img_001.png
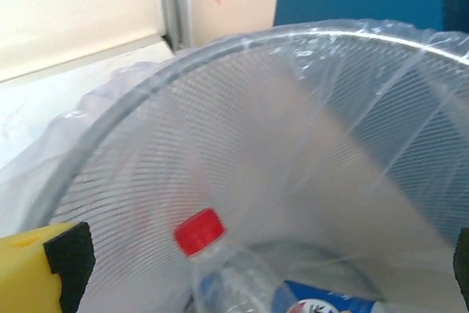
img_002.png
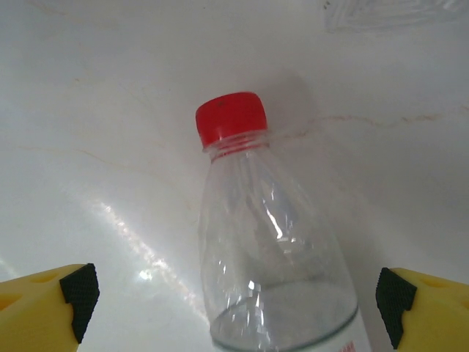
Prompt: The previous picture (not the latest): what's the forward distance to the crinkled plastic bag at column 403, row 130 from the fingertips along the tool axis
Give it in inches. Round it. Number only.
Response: 5

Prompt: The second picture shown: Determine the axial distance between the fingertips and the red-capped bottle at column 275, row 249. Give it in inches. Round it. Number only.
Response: 2

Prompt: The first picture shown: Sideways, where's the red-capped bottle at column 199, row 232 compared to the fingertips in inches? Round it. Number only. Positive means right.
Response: -2

